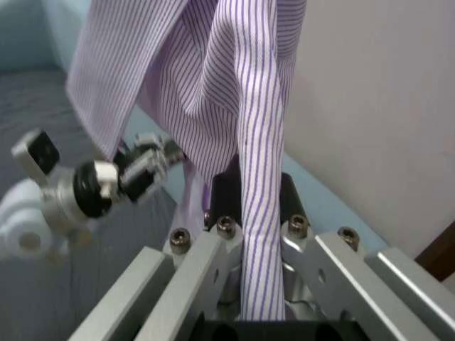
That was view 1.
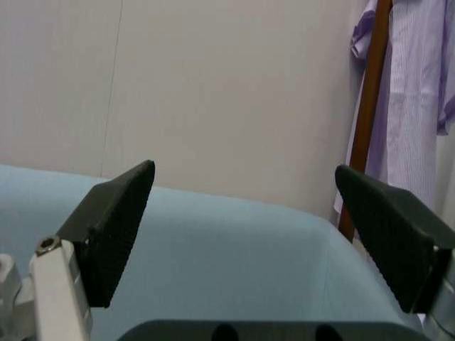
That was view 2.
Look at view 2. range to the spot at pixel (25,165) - 40.8 centimeters
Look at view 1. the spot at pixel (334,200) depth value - 61.6 centimeters
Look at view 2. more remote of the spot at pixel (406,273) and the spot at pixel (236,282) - the spot at pixel (236,282)
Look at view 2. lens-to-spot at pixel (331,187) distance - 76.6 centimeters
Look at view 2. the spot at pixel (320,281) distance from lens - 61.6 centimeters
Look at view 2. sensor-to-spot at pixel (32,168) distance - 40.5 centimeters
